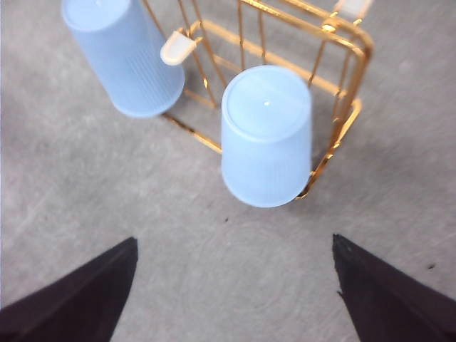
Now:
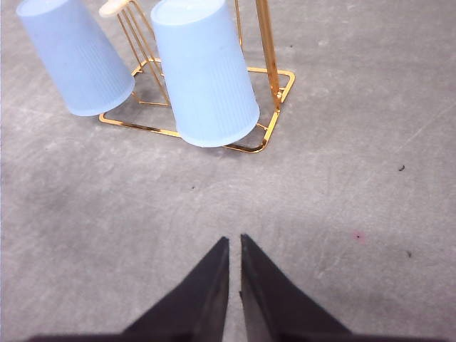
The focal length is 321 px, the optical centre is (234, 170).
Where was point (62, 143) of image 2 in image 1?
[101, 120]
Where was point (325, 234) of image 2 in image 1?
[338, 313]
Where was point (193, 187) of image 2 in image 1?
[226, 220]
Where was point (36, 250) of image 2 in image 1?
[77, 241]
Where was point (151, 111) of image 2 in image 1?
[196, 106]
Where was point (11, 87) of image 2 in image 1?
[44, 16]
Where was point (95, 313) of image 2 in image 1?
[128, 321]
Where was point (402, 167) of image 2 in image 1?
[433, 265]
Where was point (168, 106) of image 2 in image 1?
[214, 105]
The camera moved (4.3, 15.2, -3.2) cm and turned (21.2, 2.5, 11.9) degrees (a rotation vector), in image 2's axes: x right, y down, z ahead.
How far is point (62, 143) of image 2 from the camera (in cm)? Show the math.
Same point in image 1: (101, 120)
Lens distortion: small
Without the rotation = (101, 120) rotated by (-21.2, -2.5, -11.9) degrees = (85, 272)
Disparity in y = 272 − 143 = 129 px
Pixels from centre = 272 − 170 = 102 px
Depth = (focal length × move down − pixels from centre × move ahead) / disparity = (321 × 15.2 − 102 × (-3.2)) / 129 = (4879.2 − (-326.4)) / 129 = 5205.6 / 129 = 40.4 cm
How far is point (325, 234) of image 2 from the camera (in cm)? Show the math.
Same point in image 1: (338, 313)
Lens distortion: small
Without the rotation = (338, 313) rotated by (-21.2, -2.5, -11.9) degrees = (397, 454)
Disparity in y = 454 − 234 = 220 px
Pixels from centre = 454 − 170 = 284 px
Depth = (focal length × move down − pixels from centre × move ahead) / disparity = (321 × 15.2 − 284 × (-3.2)) / 220 = (4879.2 − (-908.8)) / 220 = 5788 / 220 = 26.3 cm
